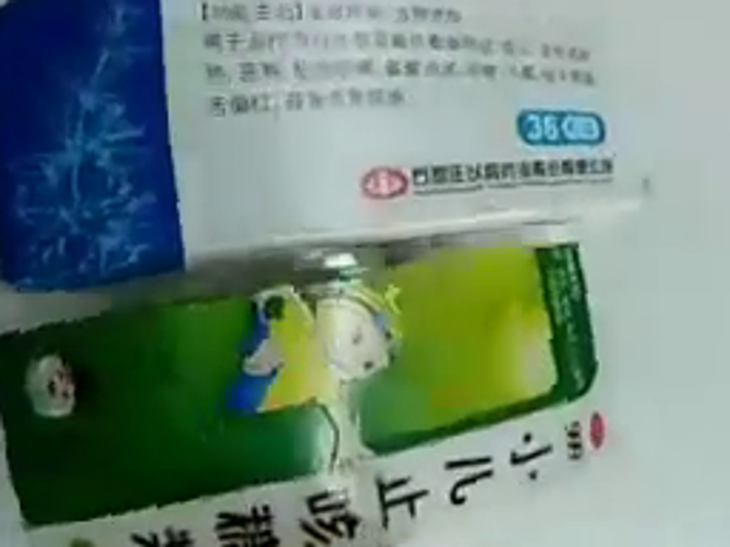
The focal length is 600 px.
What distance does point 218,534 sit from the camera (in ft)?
0.30

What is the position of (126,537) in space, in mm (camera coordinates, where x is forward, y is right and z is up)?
(86, -39, -43)

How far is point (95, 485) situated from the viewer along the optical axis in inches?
3.34

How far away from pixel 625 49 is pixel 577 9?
0.11m

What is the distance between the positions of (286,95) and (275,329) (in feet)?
0.12

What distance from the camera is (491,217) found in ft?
0.35

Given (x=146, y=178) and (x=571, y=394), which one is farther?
(x=571, y=394)

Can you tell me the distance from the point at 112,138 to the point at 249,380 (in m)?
0.04

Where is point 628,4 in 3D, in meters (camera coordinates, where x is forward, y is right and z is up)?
(0.208, 0.105, 0.108)

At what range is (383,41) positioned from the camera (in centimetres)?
9.9

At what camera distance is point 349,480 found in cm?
10.1

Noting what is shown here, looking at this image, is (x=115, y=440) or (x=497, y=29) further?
(x=497, y=29)

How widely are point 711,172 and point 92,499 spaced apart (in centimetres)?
24.8

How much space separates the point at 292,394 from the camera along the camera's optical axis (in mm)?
97

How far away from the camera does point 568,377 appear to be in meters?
0.12

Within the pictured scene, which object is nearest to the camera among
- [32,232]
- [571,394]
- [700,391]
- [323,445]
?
[32,232]

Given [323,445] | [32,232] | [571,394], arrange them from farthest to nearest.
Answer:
[571,394], [323,445], [32,232]

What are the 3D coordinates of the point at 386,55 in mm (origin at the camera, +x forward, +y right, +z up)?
(99, 4, 37)

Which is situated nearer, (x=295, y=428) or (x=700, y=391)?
(x=295, y=428)

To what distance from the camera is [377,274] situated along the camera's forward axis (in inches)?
4.04

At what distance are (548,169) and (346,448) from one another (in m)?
0.06

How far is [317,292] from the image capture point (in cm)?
9.9
